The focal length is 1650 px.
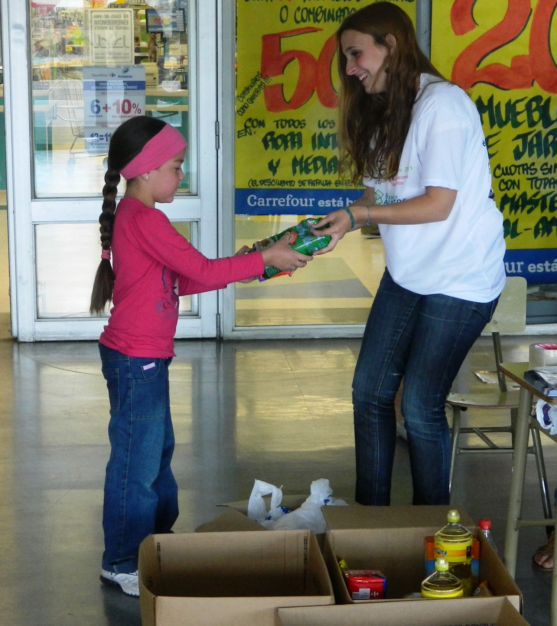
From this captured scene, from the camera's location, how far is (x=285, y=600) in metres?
3.10

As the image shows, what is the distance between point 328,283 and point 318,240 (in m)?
6.41

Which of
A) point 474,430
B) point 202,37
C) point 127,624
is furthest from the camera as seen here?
point 202,37

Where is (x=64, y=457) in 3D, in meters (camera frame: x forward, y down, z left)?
(7.07, 0.62, 0.91)

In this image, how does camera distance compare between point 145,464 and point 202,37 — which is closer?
point 145,464

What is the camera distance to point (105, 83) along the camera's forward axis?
1024cm

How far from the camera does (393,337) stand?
4.89 meters

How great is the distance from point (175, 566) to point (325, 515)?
453 mm

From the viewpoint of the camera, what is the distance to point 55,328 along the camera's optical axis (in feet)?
35.2

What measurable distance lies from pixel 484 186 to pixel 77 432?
3459 mm

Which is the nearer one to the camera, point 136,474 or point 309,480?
point 136,474

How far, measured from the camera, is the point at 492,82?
10.5 meters

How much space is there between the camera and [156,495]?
16.2 ft

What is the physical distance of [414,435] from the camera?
4842 mm

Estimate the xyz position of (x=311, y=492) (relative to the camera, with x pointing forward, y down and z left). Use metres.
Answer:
(4.69, 0.51, -0.09)

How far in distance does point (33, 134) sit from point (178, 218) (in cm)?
106

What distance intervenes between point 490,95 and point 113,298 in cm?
613

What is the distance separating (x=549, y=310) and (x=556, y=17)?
2.04 metres

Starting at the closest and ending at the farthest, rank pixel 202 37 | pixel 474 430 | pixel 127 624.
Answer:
pixel 127 624 < pixel 474 430 < pixel 202 37

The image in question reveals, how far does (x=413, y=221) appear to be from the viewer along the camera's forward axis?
4.55m

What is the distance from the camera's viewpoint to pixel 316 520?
4539mm

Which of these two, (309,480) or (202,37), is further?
(202,37)

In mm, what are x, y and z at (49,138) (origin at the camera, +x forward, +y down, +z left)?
(10306, -1089, 1424)
